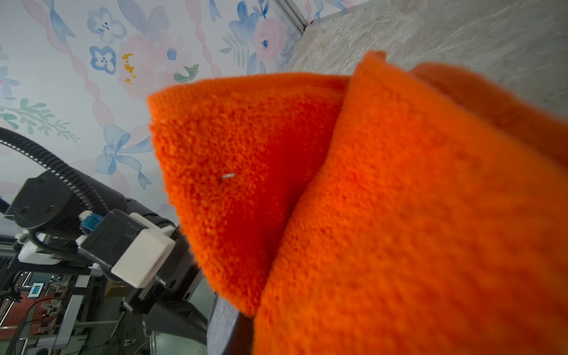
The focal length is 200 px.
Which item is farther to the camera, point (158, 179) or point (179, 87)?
point (158, 179)

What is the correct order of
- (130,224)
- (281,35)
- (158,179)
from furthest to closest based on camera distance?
(281,35) → (158,179) → (130,224)

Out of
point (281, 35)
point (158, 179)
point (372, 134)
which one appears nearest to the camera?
point (372, 134)

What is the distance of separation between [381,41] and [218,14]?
0.50 m

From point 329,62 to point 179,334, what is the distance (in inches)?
25.57

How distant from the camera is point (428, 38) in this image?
38.8cm

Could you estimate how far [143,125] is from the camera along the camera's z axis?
0.62m

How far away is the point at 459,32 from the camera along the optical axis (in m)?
0.35

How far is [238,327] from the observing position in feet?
0.22

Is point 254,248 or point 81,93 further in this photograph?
point 81,93

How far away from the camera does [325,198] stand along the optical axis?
61 millimetres

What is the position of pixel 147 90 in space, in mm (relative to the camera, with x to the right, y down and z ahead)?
(-372, -243, 595)

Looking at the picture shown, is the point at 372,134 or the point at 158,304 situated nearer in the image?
the point at 372,134

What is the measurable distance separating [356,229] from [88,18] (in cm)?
74.6

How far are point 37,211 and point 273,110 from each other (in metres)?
0.25

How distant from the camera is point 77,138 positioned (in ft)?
1.79

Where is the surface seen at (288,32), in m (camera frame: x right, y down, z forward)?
(0.068, -0.530, 0.774)

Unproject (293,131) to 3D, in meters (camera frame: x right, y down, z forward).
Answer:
(0.007, -0.014, 0.065)

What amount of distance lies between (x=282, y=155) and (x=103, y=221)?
0.469 feet

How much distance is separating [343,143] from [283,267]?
0.134 feet

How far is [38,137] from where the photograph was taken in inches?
19.97

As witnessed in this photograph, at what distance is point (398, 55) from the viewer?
42.3 centimetres

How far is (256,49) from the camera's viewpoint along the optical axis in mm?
734
